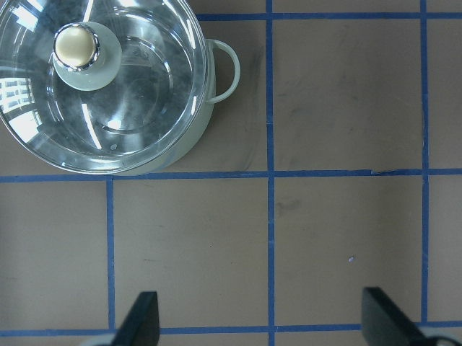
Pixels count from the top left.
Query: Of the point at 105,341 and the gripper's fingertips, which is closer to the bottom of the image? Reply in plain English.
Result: The point at 105,341 is closer to the bottom edge than the gripper's fingertips.
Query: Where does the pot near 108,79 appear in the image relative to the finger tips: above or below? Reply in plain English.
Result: In the image, the pot near 108,79 is above the finger tips.
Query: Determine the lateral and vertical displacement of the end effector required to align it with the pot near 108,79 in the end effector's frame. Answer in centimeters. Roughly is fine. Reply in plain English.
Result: To center the pot near 108,79 on the tool axis, the gripper moves 14 centimeters left and 14 centimeters up.
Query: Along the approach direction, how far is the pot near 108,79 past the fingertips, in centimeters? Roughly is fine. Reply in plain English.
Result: Along the tool axis, the pot near 108,79 sits beyond the tool tip by 19 centimeters.
